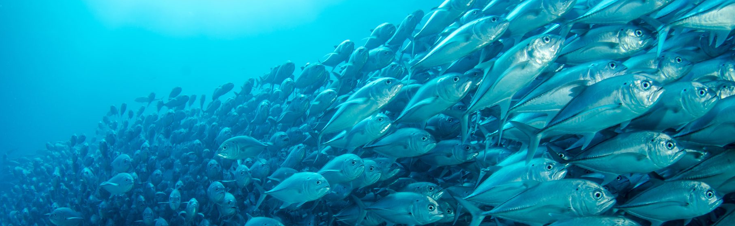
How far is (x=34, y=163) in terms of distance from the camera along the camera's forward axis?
13.0 metres

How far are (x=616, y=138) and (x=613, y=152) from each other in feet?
0.34

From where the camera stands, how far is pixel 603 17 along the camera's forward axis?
2587 millimetres

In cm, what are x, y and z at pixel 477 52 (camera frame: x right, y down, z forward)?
(124, -68, 385)

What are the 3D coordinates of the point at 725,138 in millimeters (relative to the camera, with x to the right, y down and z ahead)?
(2428, 174, 2272)

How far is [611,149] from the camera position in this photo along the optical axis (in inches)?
88.6

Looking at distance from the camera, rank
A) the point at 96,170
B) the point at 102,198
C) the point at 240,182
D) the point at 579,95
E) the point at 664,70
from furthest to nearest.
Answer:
the point at 96,170
the point at 102,198
the point at 240,182
the point at 664,70
the point at 579,95

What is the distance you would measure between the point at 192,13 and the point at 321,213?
6397cm

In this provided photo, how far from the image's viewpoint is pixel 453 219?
3.40 m

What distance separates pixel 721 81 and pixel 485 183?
5.85ft

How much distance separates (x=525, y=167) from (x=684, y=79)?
1517mm

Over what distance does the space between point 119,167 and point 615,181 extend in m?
8.03

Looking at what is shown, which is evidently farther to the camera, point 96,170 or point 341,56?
point 96,170

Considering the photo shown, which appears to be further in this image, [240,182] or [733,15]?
[240,182]

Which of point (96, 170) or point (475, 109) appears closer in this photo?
point (475, 109)

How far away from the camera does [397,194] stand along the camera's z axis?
343 cm

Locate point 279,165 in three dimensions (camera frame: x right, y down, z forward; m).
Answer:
(-1.58, 0.94, 6.19)

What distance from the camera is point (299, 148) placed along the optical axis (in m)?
5.30

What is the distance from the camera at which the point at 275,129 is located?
7.19m

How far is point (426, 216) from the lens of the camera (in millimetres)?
3178

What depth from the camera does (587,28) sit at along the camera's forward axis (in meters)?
2.92

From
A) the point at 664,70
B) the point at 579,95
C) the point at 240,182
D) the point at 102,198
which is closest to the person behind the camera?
the point at 579,95

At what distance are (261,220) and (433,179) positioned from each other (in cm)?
224
